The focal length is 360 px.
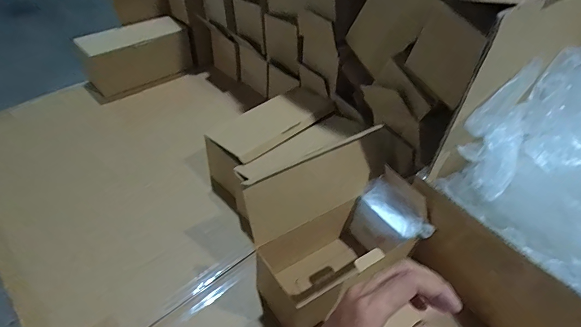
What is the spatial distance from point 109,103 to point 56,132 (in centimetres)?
11.2

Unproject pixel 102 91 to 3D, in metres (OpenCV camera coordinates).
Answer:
(-0.396, -0.153, 0.768)

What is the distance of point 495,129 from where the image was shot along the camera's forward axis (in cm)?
41.5

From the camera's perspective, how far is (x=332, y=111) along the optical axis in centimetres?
61.6

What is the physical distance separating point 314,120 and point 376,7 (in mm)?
194

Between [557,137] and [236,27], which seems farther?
[236,27]

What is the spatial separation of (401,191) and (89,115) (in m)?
0.623

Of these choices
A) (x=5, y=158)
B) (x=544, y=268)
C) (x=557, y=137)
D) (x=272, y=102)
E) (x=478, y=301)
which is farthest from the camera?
(x=5, y=158)

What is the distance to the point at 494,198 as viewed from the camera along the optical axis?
42.6 centimetres

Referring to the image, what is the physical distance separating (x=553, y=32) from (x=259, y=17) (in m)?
0.470

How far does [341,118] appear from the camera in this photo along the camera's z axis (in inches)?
24.15

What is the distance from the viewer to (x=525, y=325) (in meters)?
0.427

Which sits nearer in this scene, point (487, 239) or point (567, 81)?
point (487, 239)

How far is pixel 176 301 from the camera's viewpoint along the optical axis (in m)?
0.477

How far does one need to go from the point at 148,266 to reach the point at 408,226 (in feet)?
1.192

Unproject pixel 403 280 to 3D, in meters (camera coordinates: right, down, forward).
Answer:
(0.092, 0.095, 0.288)

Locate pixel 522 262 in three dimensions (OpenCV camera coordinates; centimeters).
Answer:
(25.3, 10.8, 38.3)

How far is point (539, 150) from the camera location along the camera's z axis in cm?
42.3

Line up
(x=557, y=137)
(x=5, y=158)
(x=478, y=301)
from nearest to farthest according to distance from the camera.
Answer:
(x=557, y=137), (x=478, y=301), (x=5, y=158)

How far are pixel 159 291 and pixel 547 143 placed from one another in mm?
524

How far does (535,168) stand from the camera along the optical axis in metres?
0.426

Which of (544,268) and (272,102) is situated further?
(272,102)

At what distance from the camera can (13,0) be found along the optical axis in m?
2.189
